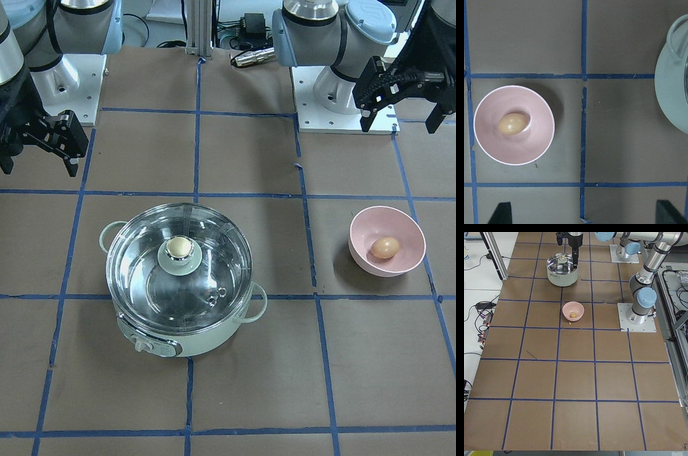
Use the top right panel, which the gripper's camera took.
fingertip line-up move for the egg @ (x=512, y=124):
11.3 centimetres to the left, 2.3 centimetres up.
the egg @ (x=512, y=124) camera range:
46.4 centimetres.
